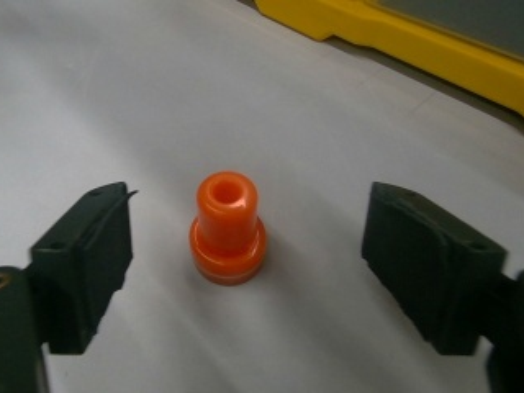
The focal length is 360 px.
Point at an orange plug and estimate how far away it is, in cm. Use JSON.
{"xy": [228, 230], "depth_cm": 10.4}
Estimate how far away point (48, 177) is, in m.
0.155
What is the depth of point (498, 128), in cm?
16.9
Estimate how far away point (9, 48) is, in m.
0.218
